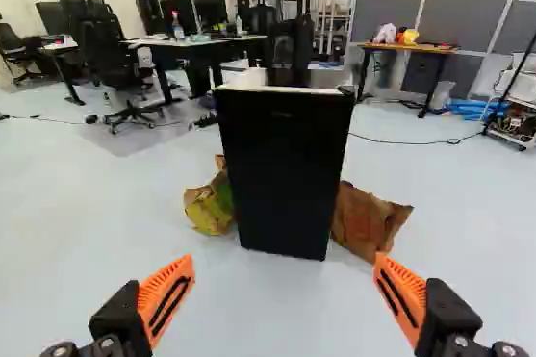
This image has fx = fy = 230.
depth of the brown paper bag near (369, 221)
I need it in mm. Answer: roughly 1133 millimetres
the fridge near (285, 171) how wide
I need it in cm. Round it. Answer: roughly 44 centimetres
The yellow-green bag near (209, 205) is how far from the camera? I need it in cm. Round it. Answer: roughly 124 centimetres
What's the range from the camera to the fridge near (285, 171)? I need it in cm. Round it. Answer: roughly 87 centimetres
